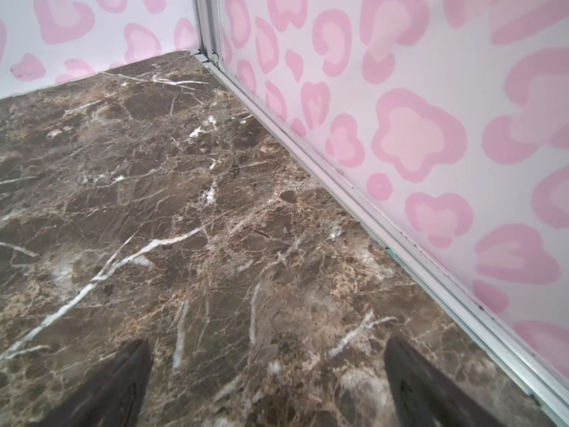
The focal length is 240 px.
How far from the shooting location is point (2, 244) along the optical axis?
7.35 inches

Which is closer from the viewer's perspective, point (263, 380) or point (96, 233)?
point (263, 380)

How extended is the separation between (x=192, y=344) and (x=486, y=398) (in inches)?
7.99

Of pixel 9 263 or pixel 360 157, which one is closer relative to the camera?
pixel 9 263

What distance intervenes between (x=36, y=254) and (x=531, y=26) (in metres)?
0.383

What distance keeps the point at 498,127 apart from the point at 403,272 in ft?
0.408

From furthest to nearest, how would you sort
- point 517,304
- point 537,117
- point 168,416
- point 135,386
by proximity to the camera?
1. point 517,304
2. point 537,117
3. point 168,416
4. point 135,386

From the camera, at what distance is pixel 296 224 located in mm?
229

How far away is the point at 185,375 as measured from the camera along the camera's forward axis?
157 millimetres

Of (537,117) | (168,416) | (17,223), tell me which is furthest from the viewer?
(17,223)

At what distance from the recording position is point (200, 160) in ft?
0.848

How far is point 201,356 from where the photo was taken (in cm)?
16.4

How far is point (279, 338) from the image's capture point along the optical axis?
0.580 ft

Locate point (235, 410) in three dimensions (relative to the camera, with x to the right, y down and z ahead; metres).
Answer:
(-0.032, 0.117, 0.151)

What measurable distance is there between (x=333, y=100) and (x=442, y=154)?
133mm

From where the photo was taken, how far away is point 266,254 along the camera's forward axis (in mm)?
210

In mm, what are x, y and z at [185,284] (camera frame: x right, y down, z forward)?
(-79, 53, 188)

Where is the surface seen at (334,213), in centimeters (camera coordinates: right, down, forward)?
(4.8, 0.0, 24.0)

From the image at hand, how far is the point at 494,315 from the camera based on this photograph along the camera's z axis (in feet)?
0.821

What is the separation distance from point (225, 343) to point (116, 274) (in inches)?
4.03

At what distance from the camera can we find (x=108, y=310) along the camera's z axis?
0.171 metres

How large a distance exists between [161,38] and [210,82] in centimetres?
14.3

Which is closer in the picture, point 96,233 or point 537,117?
point 537,117
